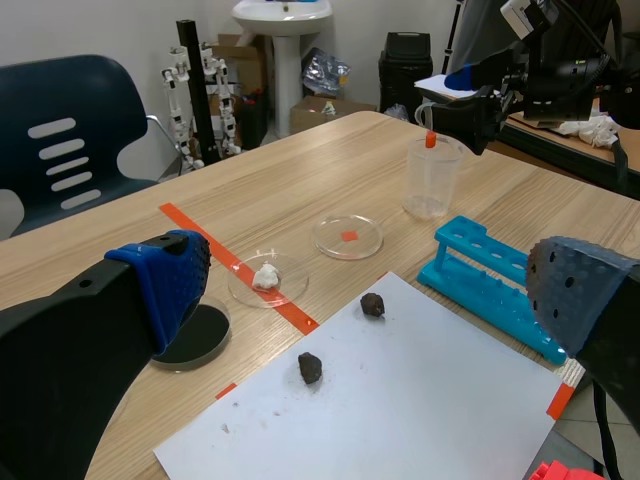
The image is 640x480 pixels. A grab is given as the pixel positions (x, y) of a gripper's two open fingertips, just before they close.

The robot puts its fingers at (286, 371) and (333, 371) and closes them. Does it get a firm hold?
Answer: Yes

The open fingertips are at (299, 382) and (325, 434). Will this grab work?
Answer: No

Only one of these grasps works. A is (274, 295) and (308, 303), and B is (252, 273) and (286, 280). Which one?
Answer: B

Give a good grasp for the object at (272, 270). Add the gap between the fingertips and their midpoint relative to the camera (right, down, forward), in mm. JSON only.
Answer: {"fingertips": [[243, 282], [287, 278]], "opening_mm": 49, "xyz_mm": [-66, 38, 450]}

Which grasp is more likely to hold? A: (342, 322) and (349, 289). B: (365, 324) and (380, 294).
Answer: B

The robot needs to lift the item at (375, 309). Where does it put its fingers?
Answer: [[367, 331], [376, 287]]

